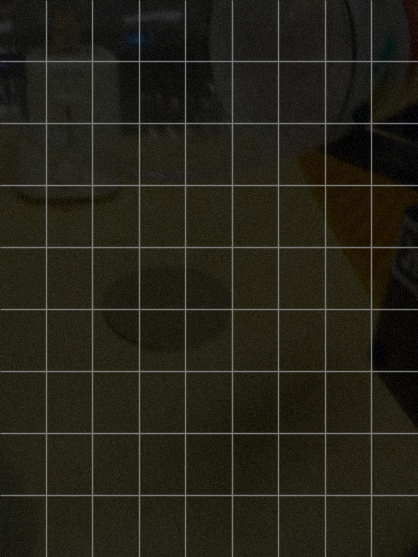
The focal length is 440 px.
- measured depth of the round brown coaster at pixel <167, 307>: 35.7 cm
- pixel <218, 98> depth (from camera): 8.6 cm
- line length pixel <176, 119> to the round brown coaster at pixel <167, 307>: 27.8 cm
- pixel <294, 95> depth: 9.4 cm
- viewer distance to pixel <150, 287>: 37.8 cm
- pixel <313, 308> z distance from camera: 35.4 cm
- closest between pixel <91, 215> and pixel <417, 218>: Pixel <417, 218>
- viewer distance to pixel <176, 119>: 8.7 cm
